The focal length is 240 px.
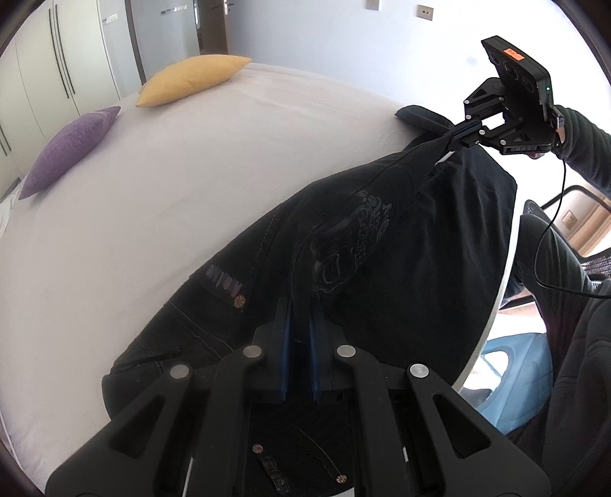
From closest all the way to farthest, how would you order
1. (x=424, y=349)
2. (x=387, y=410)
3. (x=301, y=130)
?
1. (x=387, y=410)
2. (x=424, y=349)
3. (x=301, y=130)

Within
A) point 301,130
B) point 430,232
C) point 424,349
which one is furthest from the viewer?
point 301,130

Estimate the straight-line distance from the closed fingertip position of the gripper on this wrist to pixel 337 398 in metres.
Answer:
0.068

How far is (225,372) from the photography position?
0.214 ft

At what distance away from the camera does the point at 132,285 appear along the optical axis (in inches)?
10.85

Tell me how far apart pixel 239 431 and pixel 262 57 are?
2621mm

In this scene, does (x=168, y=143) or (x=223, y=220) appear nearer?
(x=223, y=220)

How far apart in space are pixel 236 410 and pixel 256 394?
0.014 metres

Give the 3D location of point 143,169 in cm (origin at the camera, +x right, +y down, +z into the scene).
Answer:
(-35.4, -18.3, 41.4)

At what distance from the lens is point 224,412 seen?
4.9 centimetres

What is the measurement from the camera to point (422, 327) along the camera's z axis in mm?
240

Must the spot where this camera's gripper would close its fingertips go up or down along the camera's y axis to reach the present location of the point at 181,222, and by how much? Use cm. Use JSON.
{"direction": "up", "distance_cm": 8.1}

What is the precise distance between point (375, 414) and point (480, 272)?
13.22 inches

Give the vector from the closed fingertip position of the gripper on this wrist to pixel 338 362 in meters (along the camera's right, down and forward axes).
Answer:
(0.012, 0.002, -0.059)

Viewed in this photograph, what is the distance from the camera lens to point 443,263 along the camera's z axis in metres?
0.284

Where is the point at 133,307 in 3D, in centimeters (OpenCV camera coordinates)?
(-23.4, 7.6, 25.9)

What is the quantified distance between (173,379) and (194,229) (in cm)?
30.1

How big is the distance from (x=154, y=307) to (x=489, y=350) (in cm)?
66.9

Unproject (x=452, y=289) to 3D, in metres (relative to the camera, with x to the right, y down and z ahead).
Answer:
(0.198, 0.050, 0.262)

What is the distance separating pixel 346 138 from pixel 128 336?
0.522m

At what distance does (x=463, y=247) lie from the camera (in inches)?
11.57

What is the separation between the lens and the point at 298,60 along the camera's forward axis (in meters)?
1.528

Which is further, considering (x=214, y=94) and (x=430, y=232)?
(x=214, y=94)

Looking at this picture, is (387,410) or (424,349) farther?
(424,349)

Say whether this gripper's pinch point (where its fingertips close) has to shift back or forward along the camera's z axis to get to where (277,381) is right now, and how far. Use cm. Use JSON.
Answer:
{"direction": "back", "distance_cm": 6.5}

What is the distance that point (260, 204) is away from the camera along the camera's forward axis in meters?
0.350

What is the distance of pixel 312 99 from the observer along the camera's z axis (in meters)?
0.555
